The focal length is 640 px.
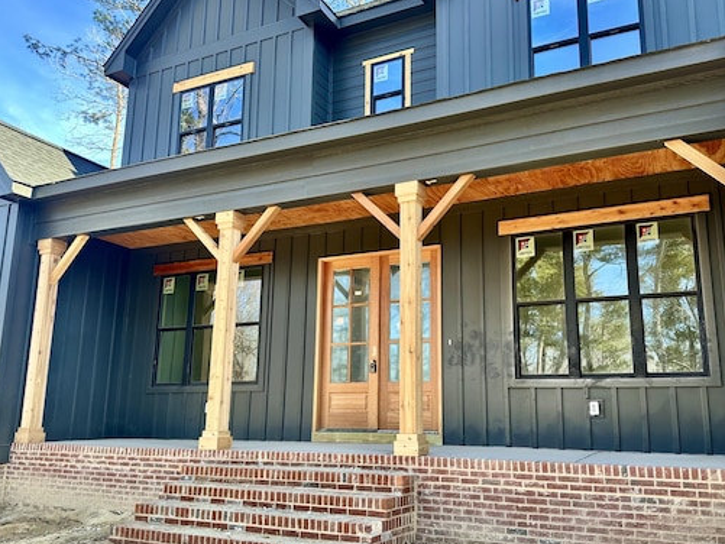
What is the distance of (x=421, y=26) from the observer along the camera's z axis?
814cm

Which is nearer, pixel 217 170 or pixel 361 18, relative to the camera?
pixel 217 170

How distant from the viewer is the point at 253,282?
811 cm

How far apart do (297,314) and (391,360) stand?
1.29 metres

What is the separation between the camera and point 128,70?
9680 millimetres

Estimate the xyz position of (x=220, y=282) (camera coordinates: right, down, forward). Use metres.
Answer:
(-1.39, 0.11, 6.35)

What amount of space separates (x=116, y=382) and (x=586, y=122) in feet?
21.8

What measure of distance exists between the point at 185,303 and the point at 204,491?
148 inches

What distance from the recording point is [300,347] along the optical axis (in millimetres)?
7530

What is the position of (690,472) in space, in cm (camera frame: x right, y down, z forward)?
(211, 129, 406)

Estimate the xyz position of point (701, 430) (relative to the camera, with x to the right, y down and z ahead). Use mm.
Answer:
(2873, 1345, 5367)

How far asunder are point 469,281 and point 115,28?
1423cm

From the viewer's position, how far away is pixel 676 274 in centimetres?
579

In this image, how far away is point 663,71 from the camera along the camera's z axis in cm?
465

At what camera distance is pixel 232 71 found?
8908 millimetres

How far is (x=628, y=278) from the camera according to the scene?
5989mm

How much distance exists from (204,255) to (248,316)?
3.58 ft

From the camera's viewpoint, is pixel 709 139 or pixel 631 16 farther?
pixel 631 16

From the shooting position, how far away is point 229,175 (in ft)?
21.9

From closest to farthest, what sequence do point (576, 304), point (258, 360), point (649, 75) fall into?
point (649, 75) → point (576, 304) → point (258, 360)

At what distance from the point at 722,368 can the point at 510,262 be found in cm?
213

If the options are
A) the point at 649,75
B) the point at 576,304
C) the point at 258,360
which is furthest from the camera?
the point at 258,360

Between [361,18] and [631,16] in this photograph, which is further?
[361,18]
